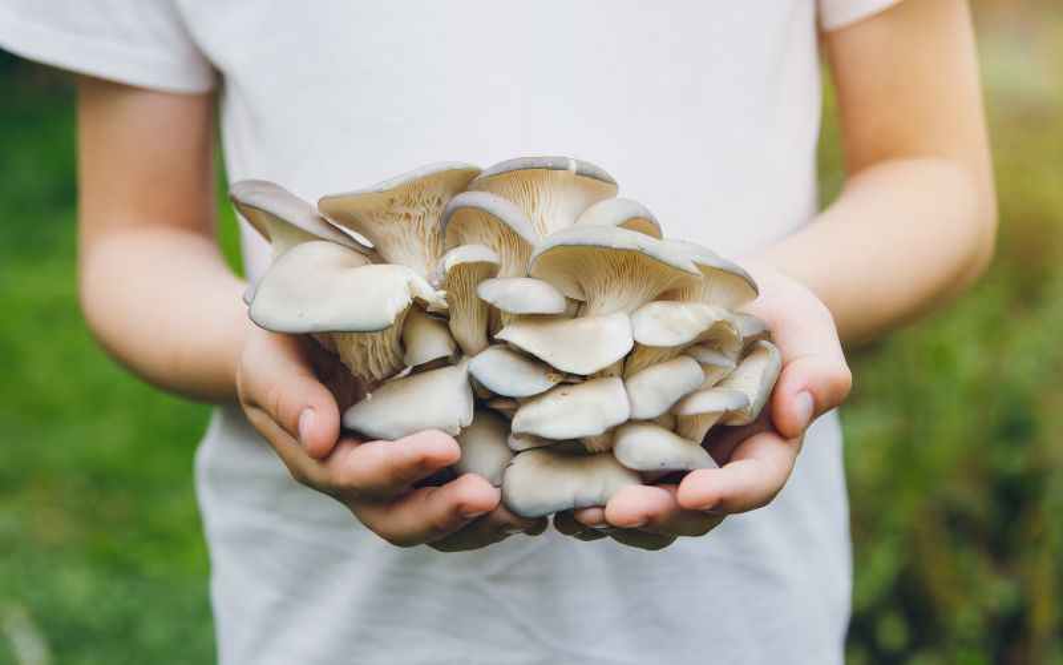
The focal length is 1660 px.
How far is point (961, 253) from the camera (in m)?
0.696
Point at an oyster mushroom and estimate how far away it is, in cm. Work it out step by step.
Pixel: (342, 303)
Endpoints: (261, 279), (444, 306)
Size in the image = sqrt((444 - 261)^2 + (306 - 279)^2) = 185 px
Actual size ≈ 6.2 cm
Distance = focal length * actual size / size in the image = 1660 * 6.2 / 185 = 55.6 cm
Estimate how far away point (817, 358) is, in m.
0.564
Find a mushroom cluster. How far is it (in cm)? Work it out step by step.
Pixel: (517, 321)
Endpoints: (238, 209), (764, 400)
Size in the image = sqrt((764 - 238)^2 + (400 - 209)^2) = 560 px
Actual size ≈ 18.9 cm
Distance = focal length * actual size / size in the image = 1660 * 18.9 / 560 = 56.0 cm
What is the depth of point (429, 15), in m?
0.668
